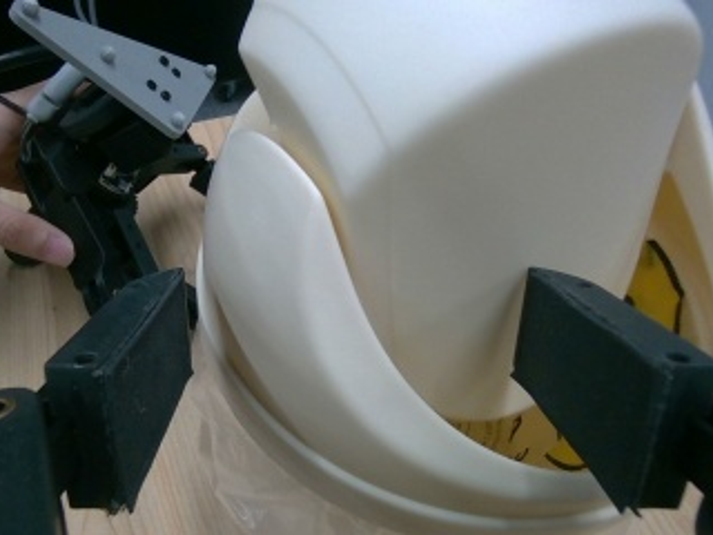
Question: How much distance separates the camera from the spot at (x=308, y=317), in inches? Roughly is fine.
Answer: about 3in

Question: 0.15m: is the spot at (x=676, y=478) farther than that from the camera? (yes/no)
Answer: no

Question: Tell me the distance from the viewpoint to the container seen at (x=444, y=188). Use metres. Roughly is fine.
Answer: about 0.09m

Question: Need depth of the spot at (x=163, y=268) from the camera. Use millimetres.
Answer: about 290mm

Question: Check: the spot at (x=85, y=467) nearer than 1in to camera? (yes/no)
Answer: no

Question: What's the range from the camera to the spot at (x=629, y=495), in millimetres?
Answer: about 73mm

